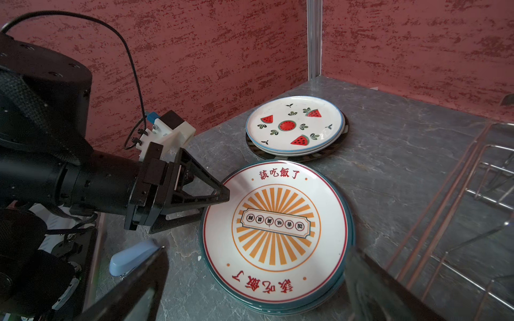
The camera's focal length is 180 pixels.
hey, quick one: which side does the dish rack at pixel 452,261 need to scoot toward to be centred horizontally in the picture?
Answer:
left
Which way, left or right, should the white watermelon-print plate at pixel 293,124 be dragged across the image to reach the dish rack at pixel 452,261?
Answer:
right
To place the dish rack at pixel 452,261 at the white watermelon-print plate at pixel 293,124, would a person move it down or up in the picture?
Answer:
up
